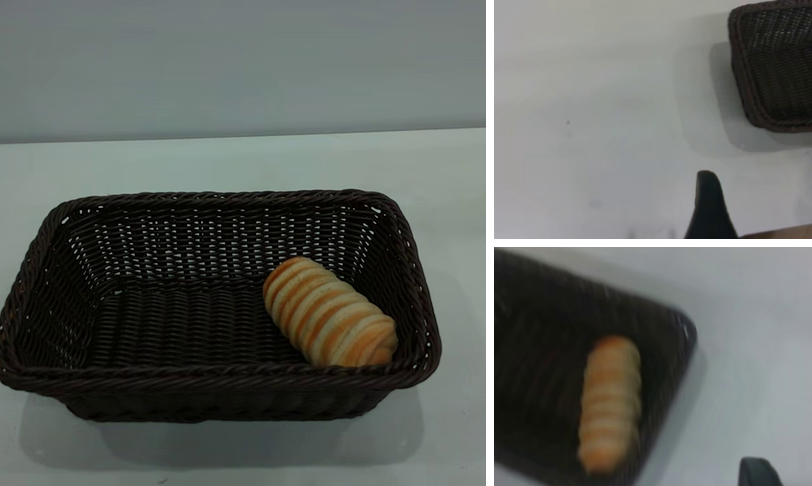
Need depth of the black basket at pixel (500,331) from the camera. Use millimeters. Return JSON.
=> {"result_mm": 522}
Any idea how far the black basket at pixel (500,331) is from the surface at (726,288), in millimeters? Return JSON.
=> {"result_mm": 282}
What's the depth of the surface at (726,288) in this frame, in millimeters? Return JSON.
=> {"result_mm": 499}
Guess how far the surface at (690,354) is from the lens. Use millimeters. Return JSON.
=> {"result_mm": 377}
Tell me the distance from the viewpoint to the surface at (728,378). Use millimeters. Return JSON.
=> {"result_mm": 464}
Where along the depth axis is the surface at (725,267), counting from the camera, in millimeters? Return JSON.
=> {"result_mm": 508}
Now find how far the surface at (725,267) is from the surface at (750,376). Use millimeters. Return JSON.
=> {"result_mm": 139}
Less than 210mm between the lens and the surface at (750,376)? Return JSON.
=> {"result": false}
